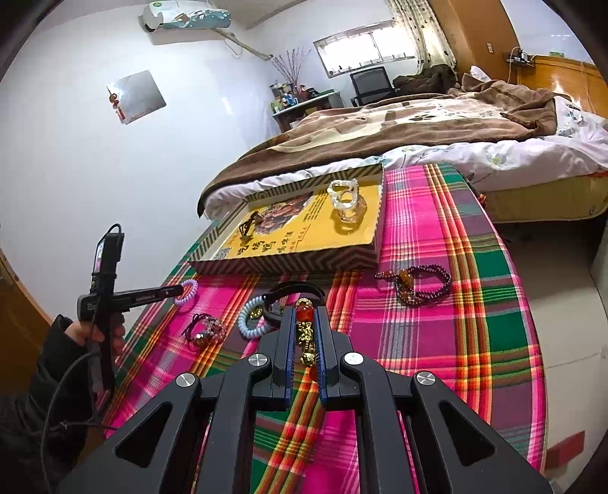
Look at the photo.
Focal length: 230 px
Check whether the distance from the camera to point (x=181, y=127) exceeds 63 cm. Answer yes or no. Yes
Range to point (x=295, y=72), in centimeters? 229.3 cm
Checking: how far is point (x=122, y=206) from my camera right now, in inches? 43.4 in
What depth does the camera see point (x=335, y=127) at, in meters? 1.059 m
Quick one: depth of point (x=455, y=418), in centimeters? 4.7 cm
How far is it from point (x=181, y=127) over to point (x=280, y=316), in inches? 72.7 in
